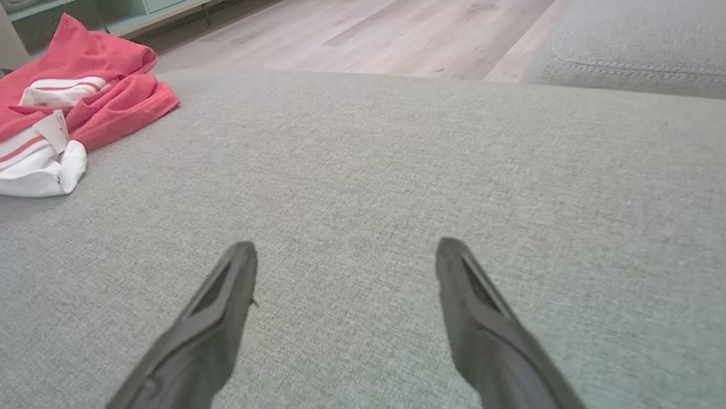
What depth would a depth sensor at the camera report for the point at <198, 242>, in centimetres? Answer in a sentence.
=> The point at <198, 242> appears at a camera distance of 21.8 cm.
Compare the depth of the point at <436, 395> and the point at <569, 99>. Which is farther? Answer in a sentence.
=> Seen from the camera, of the point at <436, 395> and the point at <569, 99> the further one is the point at <569, 99>.
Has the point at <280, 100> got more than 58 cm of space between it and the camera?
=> No
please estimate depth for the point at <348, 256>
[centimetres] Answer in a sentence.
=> The z-distance from the camera to the point at <348, 256> is 19.1 cm.
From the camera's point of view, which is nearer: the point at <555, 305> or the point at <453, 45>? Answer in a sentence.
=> Depth-wise, of the point at <555, 305> and the point at <453, 45>, the nearer is the point at <555, 305>.
